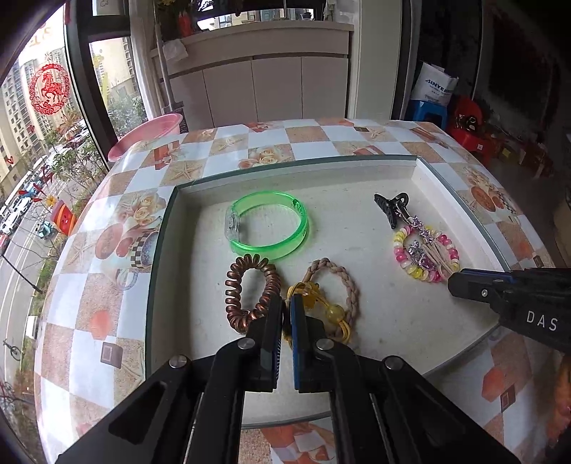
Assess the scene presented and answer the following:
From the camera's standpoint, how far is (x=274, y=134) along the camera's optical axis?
33.4 centimetres

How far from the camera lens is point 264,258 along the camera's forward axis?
166 millimetres

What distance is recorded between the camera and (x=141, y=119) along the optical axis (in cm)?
105.1

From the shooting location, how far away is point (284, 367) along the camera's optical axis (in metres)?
0.128

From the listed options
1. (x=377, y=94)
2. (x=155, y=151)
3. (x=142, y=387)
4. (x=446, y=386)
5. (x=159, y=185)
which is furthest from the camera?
(x=377, y=94)

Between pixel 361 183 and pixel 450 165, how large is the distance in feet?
0.643

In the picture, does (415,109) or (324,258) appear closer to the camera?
(324,258)

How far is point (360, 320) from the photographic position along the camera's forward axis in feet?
0.471

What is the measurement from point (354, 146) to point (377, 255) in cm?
20.5

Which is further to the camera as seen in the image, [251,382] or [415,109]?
[415,109]

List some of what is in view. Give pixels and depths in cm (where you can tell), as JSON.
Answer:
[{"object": "yellow beaded hair tie", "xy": [318, 302]}, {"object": "braided tan tie", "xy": [347, 281]}, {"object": "pink basin", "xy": [146, 132], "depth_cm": 84.1}, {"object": "brown coil tie", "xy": [249, 285]}, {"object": "green bangle", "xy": [270, 224]}, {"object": "shallow white tray", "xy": [357, 172], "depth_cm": 23.2}]

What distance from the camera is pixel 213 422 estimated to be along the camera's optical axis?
39mm

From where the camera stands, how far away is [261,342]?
0.077m

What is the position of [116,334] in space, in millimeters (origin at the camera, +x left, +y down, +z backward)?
(148, 78, -135)

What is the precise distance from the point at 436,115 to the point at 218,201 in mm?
1690

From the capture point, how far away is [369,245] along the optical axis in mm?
183

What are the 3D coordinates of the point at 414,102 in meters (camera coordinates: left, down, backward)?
(-0.867, -0.966, -1.091)

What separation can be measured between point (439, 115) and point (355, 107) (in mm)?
692
